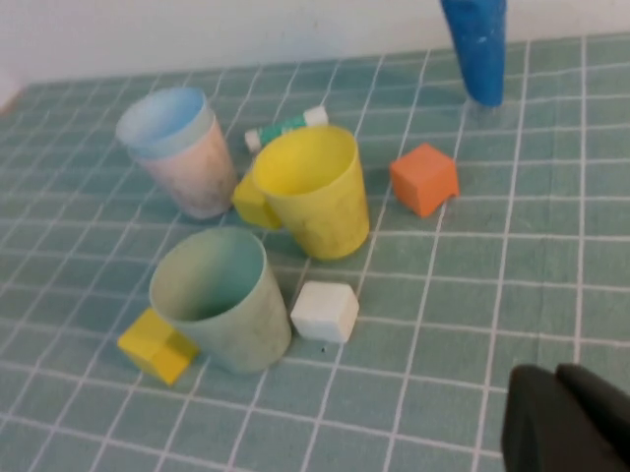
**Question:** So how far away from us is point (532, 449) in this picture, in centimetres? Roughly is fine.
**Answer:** Around 9cm.

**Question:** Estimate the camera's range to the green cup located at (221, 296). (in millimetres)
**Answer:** Around 424mm.

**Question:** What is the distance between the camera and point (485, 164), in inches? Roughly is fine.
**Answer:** Around 19in.

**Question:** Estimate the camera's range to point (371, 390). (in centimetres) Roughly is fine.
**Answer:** Around 38cm.

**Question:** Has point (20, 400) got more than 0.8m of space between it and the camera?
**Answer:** No.

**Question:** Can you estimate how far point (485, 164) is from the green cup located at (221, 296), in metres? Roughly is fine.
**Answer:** Around 0.24m.

